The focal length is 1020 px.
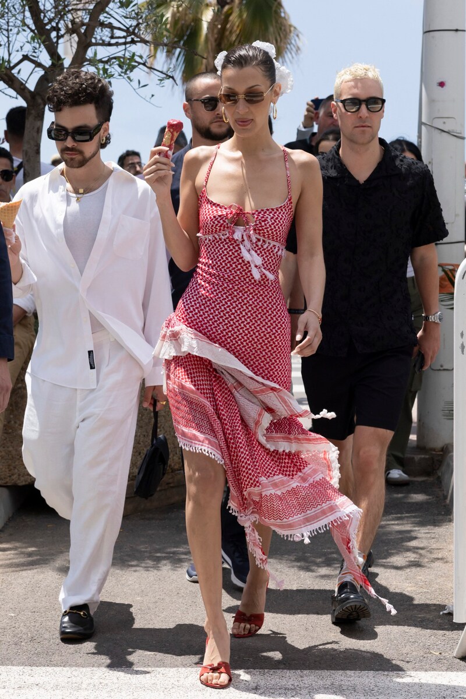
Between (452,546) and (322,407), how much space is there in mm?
1325

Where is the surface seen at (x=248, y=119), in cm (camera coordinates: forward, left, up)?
(412, -6, 93)

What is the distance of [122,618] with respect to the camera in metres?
4.58

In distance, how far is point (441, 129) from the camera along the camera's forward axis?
729 cm

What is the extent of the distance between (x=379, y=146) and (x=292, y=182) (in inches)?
38.7

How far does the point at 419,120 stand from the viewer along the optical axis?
8094mm

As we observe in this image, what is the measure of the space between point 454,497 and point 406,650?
699mm

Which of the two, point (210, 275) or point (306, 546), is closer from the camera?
point (210, 275)

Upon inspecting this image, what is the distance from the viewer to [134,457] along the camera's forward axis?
662 centimetres

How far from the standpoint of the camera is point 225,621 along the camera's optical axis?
3.89 m

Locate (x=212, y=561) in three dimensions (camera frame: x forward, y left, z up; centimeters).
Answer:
(386, 8, -80)

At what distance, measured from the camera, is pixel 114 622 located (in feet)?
14.8

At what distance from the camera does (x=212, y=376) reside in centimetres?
402

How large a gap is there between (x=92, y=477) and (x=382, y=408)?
139 centimetres

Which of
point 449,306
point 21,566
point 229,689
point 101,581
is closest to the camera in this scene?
point 229,689

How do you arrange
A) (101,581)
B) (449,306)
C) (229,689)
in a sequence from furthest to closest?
(449,306) → (101,581) → (229,689)

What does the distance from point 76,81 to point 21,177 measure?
4.30m

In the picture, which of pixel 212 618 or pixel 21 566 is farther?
pixel 21 566

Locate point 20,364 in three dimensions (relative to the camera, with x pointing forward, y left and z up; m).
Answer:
(6.37, 1.33, -0.10)

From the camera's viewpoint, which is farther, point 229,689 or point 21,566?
point 21,566

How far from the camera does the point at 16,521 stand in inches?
253

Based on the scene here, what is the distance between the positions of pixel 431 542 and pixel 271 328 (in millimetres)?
2335

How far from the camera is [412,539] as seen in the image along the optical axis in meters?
5.93
